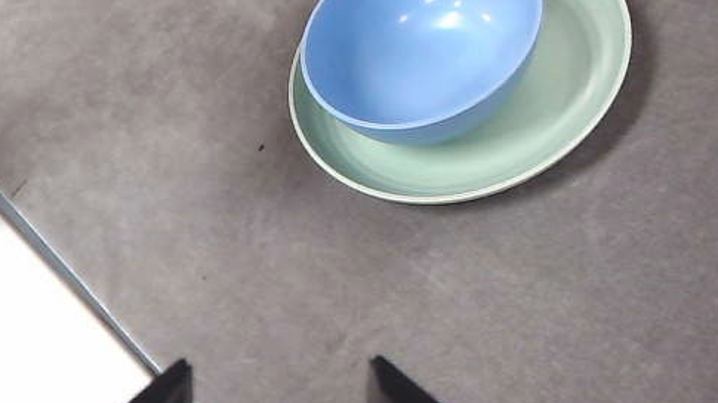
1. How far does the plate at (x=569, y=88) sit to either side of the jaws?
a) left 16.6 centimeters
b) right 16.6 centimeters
b
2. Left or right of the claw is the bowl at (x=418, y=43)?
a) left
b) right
b
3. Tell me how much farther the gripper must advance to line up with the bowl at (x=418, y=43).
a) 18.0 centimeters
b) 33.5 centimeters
b
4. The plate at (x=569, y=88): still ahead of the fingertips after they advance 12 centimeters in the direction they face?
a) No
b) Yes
b
